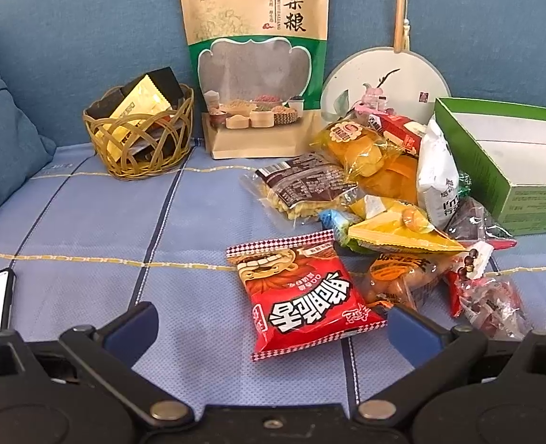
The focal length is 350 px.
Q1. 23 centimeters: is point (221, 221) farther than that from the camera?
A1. yes

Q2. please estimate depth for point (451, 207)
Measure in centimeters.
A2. 28.7 centimeters

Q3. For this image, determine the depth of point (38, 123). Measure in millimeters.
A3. 466 millimeters

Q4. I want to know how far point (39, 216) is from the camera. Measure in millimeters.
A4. 347 millimeters

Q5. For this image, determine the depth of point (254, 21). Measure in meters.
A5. 0.359 meters

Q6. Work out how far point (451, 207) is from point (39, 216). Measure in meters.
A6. 0.438 meters

